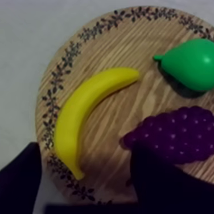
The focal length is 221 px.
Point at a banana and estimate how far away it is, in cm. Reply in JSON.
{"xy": [83, 108], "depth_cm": 27.2}
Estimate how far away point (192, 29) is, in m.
0.293
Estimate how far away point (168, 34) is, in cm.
30.1
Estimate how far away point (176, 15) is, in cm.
30.3
